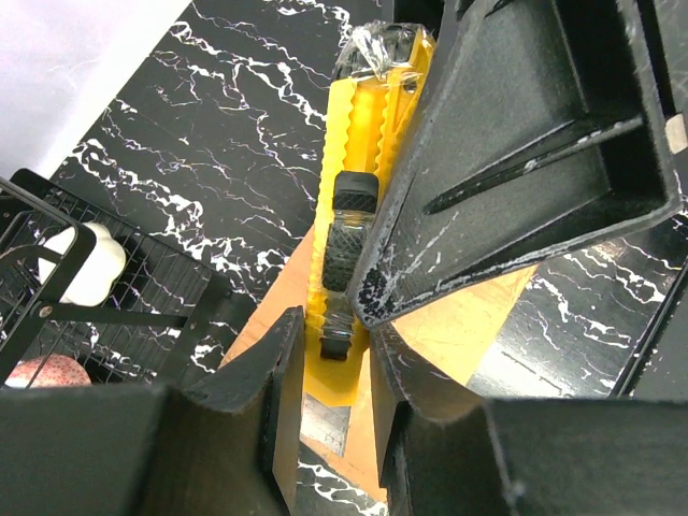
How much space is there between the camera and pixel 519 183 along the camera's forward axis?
0.102 meters

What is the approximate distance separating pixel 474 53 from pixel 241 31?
1.885 feet

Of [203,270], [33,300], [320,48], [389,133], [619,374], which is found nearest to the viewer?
[389,133]

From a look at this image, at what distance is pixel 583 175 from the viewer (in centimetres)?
10.3

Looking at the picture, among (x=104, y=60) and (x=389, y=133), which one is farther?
(x=104, y=60)

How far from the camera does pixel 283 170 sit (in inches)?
20.27

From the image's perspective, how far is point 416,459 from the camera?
0.202 ft

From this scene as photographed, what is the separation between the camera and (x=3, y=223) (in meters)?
0.488

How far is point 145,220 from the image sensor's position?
52.5cm

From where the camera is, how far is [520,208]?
0.104m

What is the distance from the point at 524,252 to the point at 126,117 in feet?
1.972

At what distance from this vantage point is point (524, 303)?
0.447 meters

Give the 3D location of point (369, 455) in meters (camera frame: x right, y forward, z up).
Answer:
(0.015, 0.267, -0.124)

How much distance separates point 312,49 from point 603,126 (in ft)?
1.732

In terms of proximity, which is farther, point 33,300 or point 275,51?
point 275,51

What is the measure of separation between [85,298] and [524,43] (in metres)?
0.511

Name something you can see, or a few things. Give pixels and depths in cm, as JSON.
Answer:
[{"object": "yellow knife", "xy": [335, 140], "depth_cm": 13.7}]

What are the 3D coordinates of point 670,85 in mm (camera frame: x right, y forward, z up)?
(74, 95, 40)
